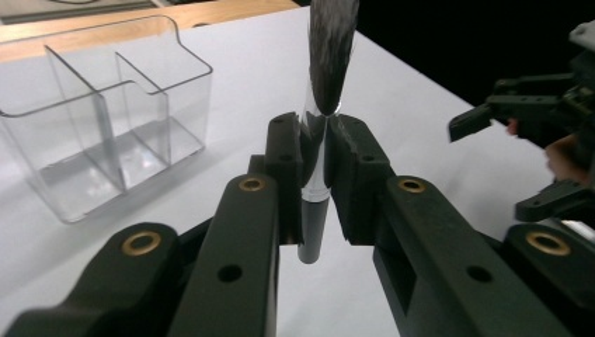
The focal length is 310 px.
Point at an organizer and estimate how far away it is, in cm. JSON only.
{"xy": [77, 134], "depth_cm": 17.1}
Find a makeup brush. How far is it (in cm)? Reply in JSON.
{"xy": [324, 55], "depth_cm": 8.4}
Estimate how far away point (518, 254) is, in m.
0.063
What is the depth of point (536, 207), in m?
0.207
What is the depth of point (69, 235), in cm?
20.9
